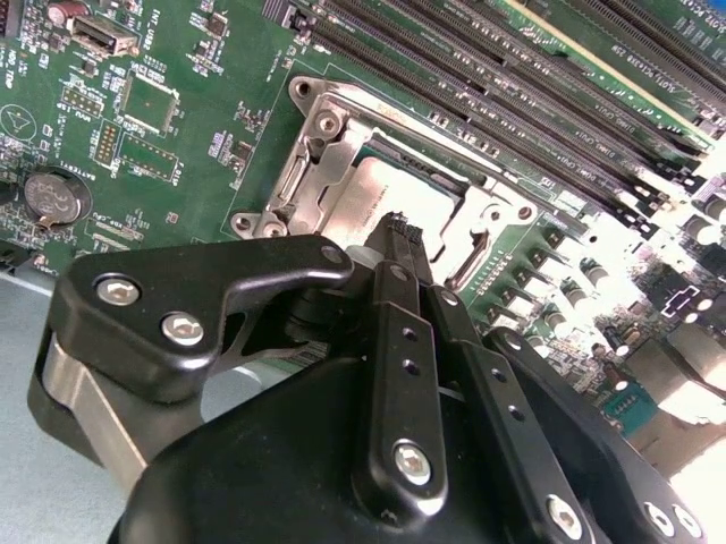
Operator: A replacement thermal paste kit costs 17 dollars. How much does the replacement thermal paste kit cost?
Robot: The replacement thermal paste kit costs 17 dollars.
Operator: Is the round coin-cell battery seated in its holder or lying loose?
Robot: The coin-cell battery is seated in its holder.
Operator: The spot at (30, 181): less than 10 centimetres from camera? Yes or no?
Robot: no
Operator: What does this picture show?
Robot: A black robotic hand reaches over a green computer motherboard, with its fingers near the metal processor socket.
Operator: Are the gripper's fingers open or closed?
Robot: Closed or nearly closed
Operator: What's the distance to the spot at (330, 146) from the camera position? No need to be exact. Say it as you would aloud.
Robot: fifteen centimetres
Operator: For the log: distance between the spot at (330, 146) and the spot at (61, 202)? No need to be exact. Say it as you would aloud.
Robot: ten centimetres
